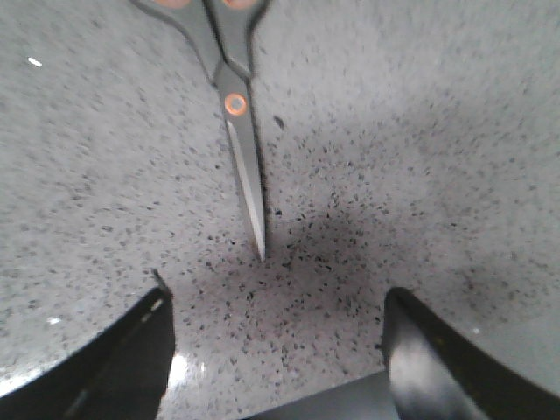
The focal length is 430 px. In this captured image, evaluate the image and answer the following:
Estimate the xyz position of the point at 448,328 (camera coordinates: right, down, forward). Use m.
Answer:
(0.036, 0.028, 0.094)

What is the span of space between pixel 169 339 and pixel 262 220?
0.363 feet

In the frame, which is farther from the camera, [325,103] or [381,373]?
[325,103]

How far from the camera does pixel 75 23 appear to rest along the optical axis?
22.7 cm

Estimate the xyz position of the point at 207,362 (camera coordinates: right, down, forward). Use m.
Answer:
(-0.036, 0.077, 0.205)

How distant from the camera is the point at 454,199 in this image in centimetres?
23.2

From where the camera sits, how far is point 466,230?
0.23m

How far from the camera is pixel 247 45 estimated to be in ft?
0.75

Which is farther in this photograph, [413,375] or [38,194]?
[38,194]

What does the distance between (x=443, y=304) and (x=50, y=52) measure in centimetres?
24.0

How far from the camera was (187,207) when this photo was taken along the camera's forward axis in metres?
0.22

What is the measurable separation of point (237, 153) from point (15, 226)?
11.1cm

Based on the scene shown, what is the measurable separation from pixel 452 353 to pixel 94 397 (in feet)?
0.21

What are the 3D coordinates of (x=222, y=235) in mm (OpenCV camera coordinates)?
(-31, 18, 215)

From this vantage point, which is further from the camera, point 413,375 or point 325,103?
point 325,103

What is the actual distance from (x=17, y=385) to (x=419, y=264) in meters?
0.20

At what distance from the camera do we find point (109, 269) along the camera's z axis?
8.13 inches

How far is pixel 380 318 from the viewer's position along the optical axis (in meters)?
0.22

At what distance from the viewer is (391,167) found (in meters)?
0.23

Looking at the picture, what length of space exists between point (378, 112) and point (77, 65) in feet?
0.53

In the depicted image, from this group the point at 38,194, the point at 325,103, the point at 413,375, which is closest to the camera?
the point at 413,375

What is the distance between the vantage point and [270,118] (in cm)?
22.9

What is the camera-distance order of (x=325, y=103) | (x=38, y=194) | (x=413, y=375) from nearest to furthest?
(x=413, y=375) < (x=38, y=194) < (x=325, y=103)
